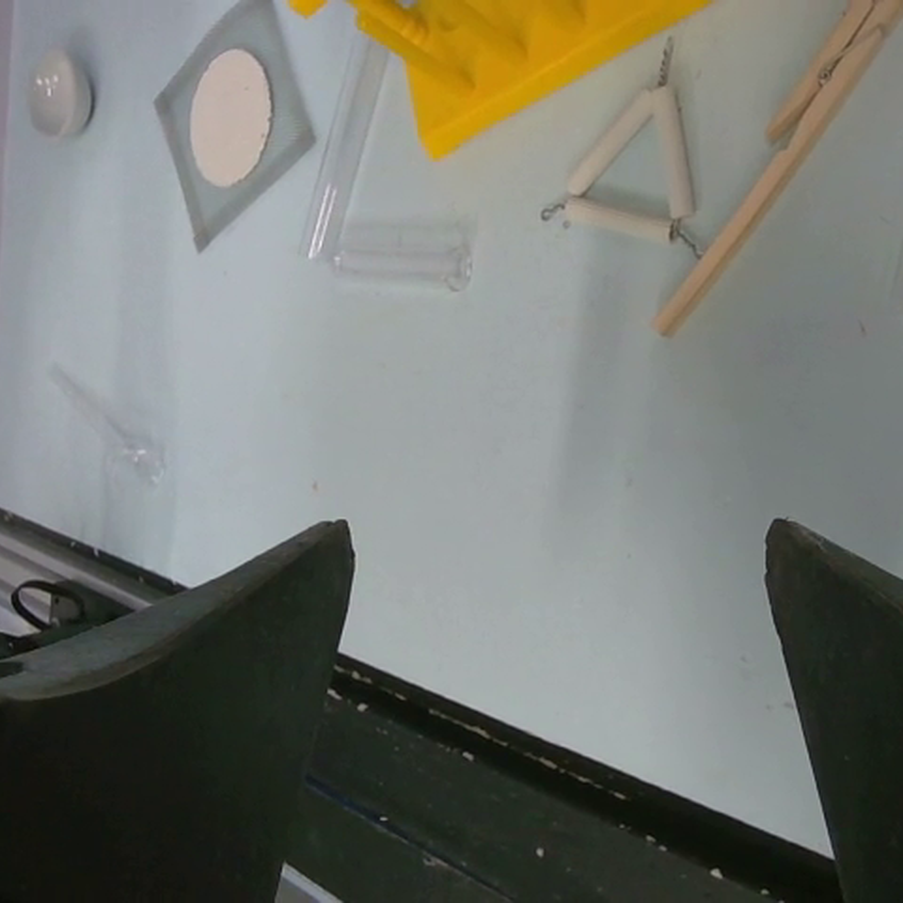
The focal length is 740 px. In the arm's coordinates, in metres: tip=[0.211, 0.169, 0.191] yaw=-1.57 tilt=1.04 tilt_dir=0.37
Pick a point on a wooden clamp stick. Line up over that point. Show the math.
Wooden clamp stick: at (847, 55)
Where the gripper would land: (787, 514)
Gap right in the image ≈ 0.032 m
Gap up in the image ≈ 0.172 m
Image right, in the arm's axes = (cos(yaw), sin(yaw)) = (cos(-1.57), sin(-1.57)) = (0.001, -1.000)
Image up, in the arm's axes = (-sin(yaw), cos(yaw)) = (1.000, 0.001)
Move = gap right × image right + gap up × image up = 0.032 × (0.001, -1.000) + 0.172 × (1.000, 0.001) = (0.172, -0.032) m
New position = tip + move = (0.211, 0.169) + (0.172, -0.032) = (0.383, 0.137) m
Distance to move = √(0.172² + (-0.032)²) = 0.175 m
Lined up already (within 0.02 m)? 0.175 ≥ 0.02, so no
